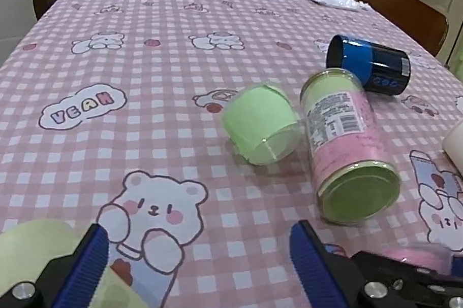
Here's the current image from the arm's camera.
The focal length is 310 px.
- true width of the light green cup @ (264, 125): 5.7 cm
